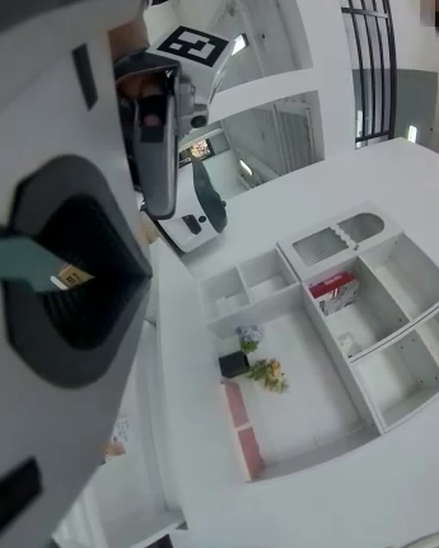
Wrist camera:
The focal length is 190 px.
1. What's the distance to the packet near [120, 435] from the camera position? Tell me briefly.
37.1 cm from the camera.
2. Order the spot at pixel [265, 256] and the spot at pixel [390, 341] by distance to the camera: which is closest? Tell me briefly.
I'd say the spot at pixel [390, 341].
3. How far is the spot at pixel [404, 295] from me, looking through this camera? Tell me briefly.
Around 78.2 cm.
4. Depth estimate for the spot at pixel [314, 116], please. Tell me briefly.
Maybe 156.9 cm.
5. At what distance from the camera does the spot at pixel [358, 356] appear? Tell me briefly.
Close to 57.4 cm.
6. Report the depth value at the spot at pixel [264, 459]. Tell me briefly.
The depth is 65.3 cm.
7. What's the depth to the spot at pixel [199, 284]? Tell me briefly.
112.2 cm.
